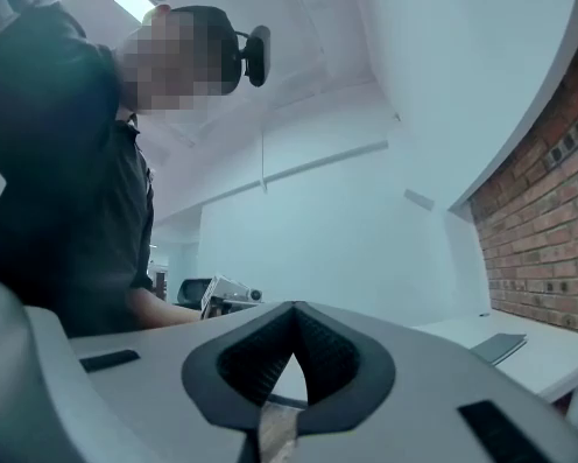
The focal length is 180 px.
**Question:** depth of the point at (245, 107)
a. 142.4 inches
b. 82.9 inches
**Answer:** b

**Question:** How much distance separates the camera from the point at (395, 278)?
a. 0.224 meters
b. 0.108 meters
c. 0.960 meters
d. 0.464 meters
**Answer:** c

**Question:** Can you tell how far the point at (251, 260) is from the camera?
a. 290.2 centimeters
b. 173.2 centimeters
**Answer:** b

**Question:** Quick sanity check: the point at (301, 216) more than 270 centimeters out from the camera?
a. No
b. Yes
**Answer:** a

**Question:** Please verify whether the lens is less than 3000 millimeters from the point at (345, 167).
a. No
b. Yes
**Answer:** b

